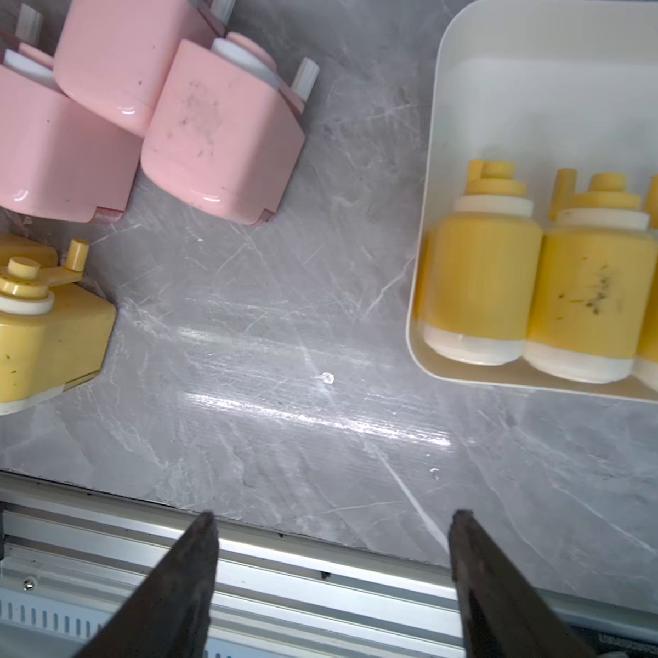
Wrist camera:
Which way should the camera turn, right or left, for the yellow bottle-shaped plastic sharpener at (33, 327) to leave the frame before whatever is at the centre of the current view does?
Right

Moving the yellow bottle-shaped plastic sharpener which way, right or left, would make it less off-centre in the picture?
Right

